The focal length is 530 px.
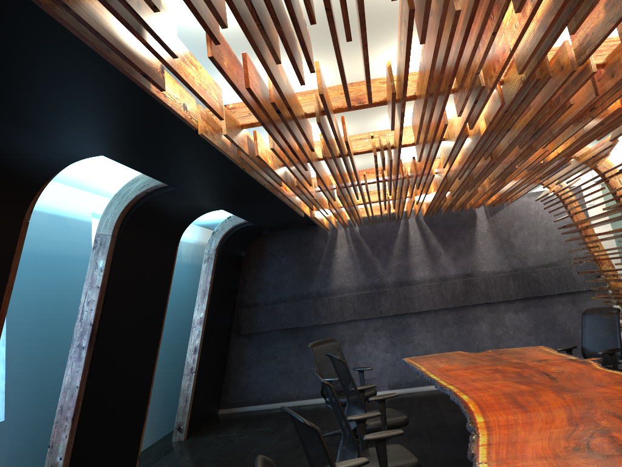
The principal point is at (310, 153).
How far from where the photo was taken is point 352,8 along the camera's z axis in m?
3.43

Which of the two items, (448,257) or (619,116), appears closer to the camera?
(619,116)

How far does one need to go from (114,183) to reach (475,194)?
16.5 feet

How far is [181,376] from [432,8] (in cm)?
872

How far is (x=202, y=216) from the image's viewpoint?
1040cm

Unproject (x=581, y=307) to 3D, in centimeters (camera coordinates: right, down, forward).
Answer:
(460, 263, 906)

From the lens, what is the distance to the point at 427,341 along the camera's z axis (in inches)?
365

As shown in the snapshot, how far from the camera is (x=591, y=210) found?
9.33 meters

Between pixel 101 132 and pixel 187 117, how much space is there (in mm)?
737

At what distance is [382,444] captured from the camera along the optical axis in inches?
149

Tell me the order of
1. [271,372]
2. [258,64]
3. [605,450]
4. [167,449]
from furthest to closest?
[271,372] → [167,449] → [258,64] → [605,450]

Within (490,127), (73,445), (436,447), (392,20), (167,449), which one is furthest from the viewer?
(167,449)

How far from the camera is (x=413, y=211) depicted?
9778mm

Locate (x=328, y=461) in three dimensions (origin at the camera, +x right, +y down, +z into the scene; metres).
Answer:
(0.09, 1.54, 2.67)

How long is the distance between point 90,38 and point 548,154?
4837 millimetres

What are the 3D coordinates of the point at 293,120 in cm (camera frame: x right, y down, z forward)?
(-13, -23, 375)

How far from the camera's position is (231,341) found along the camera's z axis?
9.74m

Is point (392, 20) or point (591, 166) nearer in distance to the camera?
point (392, 20)

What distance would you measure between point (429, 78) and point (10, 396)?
5.07 meters

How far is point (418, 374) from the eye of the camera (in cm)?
917

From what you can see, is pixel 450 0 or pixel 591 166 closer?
pixel 450 0

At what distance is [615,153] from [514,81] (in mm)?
6065

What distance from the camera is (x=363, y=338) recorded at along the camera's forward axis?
372 inches
